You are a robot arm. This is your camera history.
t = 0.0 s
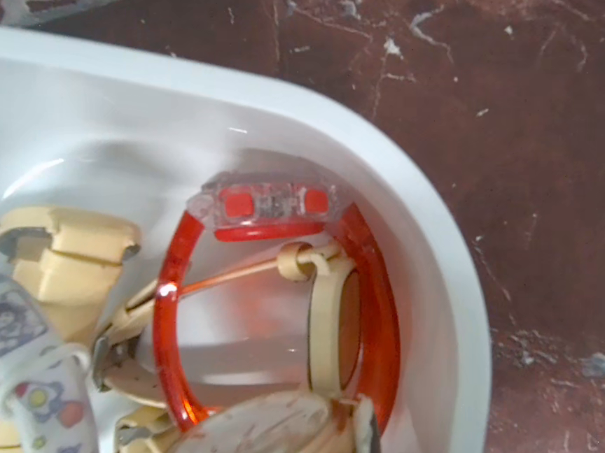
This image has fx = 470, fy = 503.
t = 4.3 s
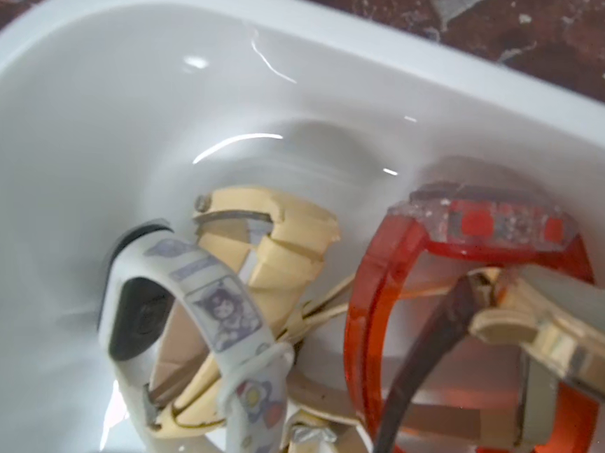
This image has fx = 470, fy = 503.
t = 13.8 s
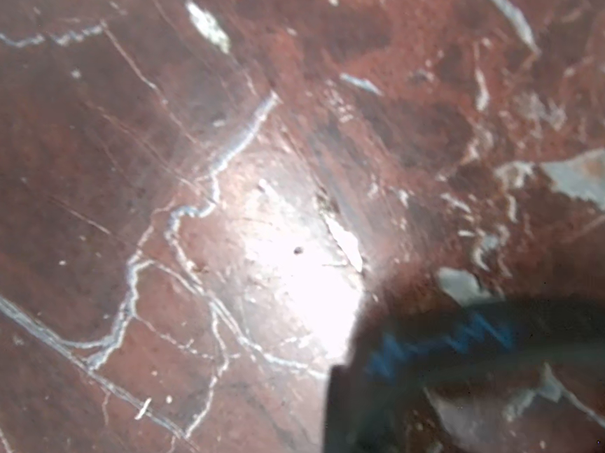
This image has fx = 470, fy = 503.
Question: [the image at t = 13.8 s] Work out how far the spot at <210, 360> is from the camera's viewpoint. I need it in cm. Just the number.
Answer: 12.6

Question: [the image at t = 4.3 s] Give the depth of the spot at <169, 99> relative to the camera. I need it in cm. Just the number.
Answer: 12.2

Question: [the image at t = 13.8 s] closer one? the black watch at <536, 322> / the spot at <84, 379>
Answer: black watch at <536, 322>

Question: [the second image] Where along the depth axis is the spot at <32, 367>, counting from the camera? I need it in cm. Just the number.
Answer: 14.2

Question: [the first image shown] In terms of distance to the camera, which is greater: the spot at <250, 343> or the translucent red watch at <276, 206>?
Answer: spot at <250, 343>

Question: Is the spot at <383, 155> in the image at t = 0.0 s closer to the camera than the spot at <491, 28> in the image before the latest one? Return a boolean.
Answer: true

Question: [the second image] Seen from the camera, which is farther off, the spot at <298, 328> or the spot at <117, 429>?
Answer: spot at <117, 429>

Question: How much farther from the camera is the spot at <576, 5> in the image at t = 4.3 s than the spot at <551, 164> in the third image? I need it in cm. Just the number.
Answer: 4.3

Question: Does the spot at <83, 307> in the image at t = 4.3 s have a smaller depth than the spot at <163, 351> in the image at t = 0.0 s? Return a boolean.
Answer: false

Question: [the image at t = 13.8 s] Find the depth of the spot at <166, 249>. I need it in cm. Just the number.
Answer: 12.0

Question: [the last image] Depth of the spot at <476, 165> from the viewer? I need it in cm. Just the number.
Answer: 8.8

